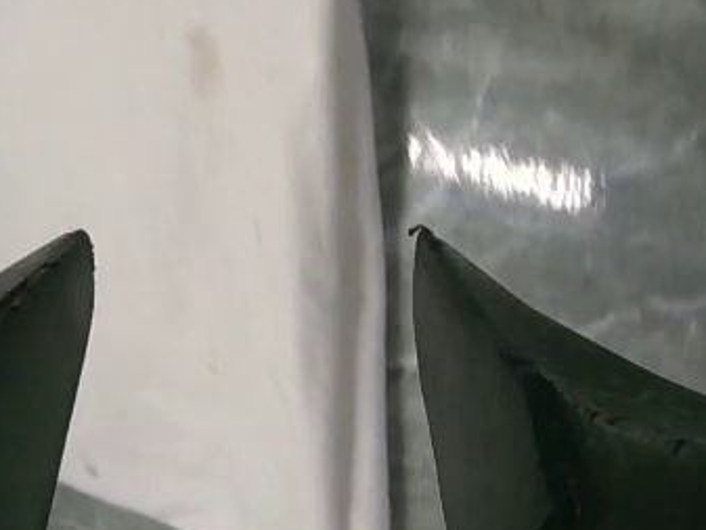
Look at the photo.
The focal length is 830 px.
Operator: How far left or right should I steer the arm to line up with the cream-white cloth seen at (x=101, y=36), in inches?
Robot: left: 1.8 in
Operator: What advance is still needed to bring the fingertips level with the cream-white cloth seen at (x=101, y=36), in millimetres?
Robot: 93 mm
